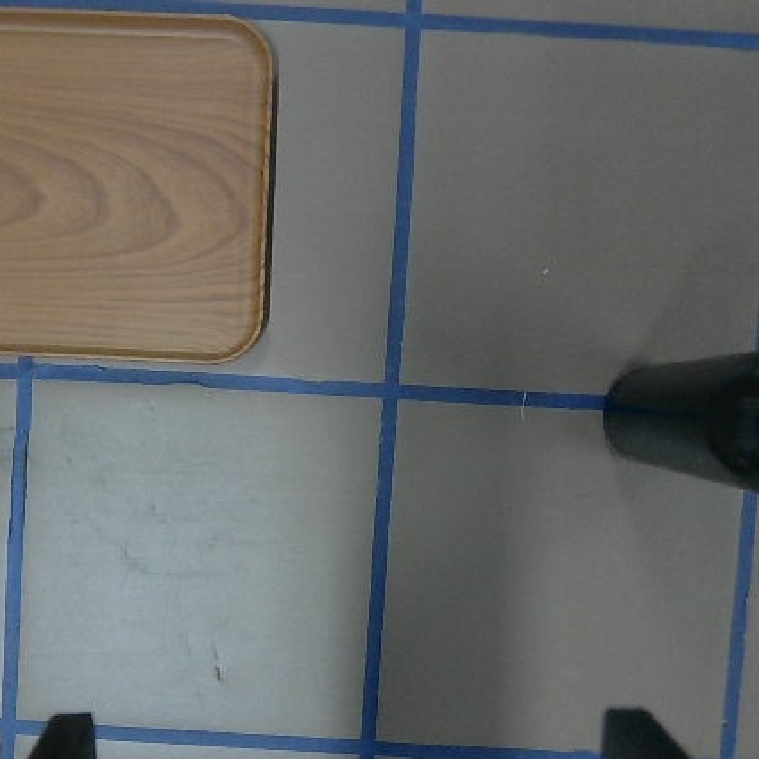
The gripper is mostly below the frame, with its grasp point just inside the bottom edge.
- Going 500mm along the direction the fingers point: short of the near-black wine bottle at (758, 419) still?
- no
- Identify whether the near-black wine bottle at (758, 419) is left or right of the gripper in the image.
- Going by the photo, right.
- For the near-black wine bottle at (758, 419), give the up-or-down offset from the gripper's boresight in the wrist image.
- That's 40mm up, gripper frame.
